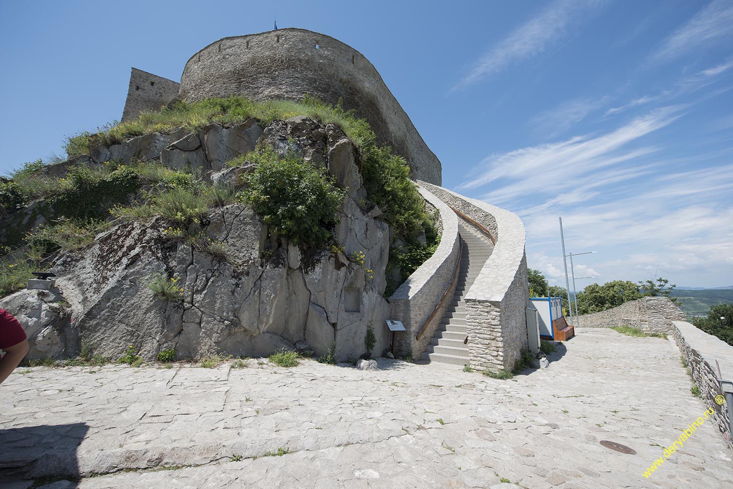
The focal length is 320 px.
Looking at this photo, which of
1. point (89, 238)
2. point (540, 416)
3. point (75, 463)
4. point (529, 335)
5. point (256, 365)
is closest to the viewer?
point (75, 463)

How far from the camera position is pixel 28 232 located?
26.4 ft

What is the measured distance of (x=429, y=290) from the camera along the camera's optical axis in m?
9.40

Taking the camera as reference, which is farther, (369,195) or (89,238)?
(369,195)

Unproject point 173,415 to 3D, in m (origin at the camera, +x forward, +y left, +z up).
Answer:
(3.83, 2.28, -2.03)

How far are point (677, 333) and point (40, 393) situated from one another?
1791 cm

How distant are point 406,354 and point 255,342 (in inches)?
150

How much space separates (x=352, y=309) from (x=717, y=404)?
6367 millimetres

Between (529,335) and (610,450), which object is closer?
(610,450)

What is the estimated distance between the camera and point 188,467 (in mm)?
2973

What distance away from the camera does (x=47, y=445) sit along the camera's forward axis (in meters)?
3.06

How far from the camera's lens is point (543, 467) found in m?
3.36

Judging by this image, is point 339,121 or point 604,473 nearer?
point 604,473

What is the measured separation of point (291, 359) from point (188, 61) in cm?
1778

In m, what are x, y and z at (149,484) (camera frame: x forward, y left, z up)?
(2.73, 1.83, -2.02)

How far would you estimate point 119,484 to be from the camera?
271cm

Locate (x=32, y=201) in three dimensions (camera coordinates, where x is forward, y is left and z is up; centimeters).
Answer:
(854, 881, 112)

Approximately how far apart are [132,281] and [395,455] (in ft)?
19.6

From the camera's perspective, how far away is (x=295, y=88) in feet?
50.6

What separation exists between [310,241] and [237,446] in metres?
4.79

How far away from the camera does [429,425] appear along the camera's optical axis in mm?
4176

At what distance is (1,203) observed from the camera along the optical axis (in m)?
8.39

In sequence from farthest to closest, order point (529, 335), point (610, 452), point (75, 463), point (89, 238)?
point (529, 335) → point (89, 238) → point (610, 452) → point (75, 463)
